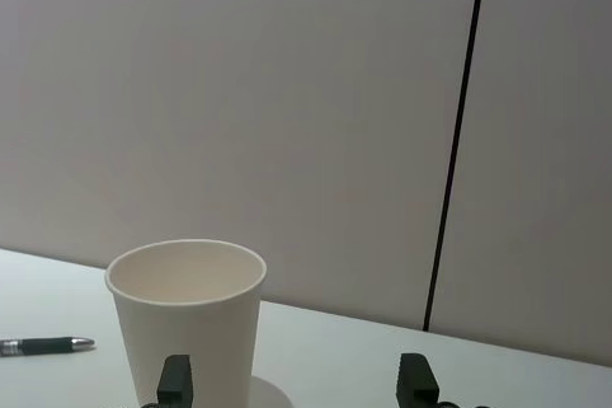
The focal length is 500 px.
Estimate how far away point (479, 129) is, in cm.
36.5
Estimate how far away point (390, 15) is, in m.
0.357
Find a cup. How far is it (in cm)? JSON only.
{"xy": [217, 278], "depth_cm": 32.0}
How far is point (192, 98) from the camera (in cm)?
43.6
